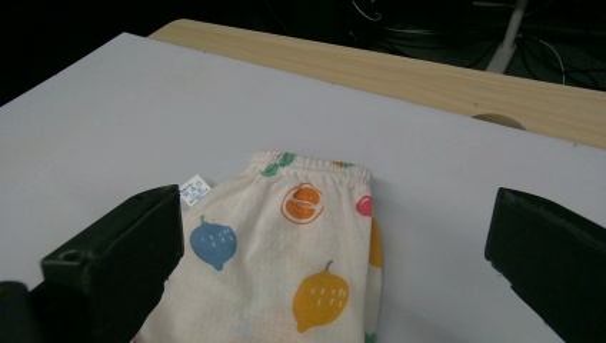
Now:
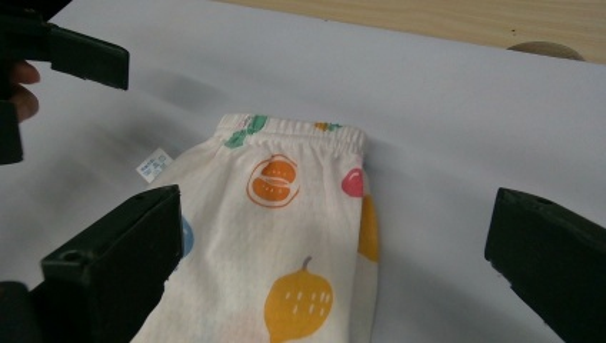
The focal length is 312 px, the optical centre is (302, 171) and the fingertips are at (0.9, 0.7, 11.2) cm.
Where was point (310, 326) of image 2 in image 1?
[331, 315]
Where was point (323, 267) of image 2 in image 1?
[341, 269]
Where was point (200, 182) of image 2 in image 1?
[241, 201]
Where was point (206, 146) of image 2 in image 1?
[245, 174]
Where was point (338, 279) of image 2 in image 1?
[353, 278]
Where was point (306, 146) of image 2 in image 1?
[328, 177]
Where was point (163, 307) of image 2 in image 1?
[208, 302]
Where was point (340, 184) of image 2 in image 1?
[354, 206]
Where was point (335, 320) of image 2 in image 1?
[351, 310]
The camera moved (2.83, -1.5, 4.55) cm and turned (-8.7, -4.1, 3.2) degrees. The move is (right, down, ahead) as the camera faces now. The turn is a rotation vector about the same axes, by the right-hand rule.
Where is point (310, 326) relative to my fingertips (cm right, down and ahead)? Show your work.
Match in image 1: (331, 315)
Lens distortion: small
With the camera's turn undone = (331, 315) rotated by (8.7, 4.1, -3.2) degrees = (358, 260)
Parallax in y = 260 - 326 = -66 px
Pixels from centre = 260 - 171 = 89 px
Depth = (focal length × move down - pixels from centre × move ahead) / parallax = (312 × (-1.5) - 89 × 4.55) / (-66) = (-468 - 404.95) / (-66) = -872.95 / (-66) = 13.2 cm
Right of the camera = (x - centre x) × depth / focal length = (310 - 302) × 13.2 / 312 = 0.3 cm
Down from the camera = (y - centre y) × depth / focal length = (326 - 171) × 13.2 / 312 = 6.6 cm
From the fingertips = (right, down, depth) - fingertips = (0.3, 6.6, 13.2) - (0.9, 0.7, 11.2) = (-0.6, 5.9, 2.0) cm
Between the fingers? no
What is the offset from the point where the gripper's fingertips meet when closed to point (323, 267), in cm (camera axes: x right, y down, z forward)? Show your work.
Match in image 1: (341, 269)
Lens distortion: small
With the camera's turn undone = (341, 269) rotated by (8.7, 4.1, -3.2) degrees = (366, 217)
Parallax in y = 217 - 267 = -50 px
Pixels from centre = 217 - 171 = 46 px
Depth = (focal length × move down - pixels from centre × move ahead) / parallax = (312 × (-1.5) - 46 × 4.55) / (-50) = (-468 - 209.3) / (-50) = -677.3 / (-50) = 13.5 cm
Right of the camera = (x - centre x) × depth / focal length = (323 - 302) × 13.5 / 312 = 0.9 cm
Down from the camera = (y - centre y) × depth / focal length = (267 - 171) × 13.5 / 312 = 4.2 cm
From the fingertips = (right, down, depth) - fingertips = (0.9, 4.2, 13.5) - (0.9, 0.7, 11.2) = (0.0, 3.5, 2.3) cm
Between the fingers? no
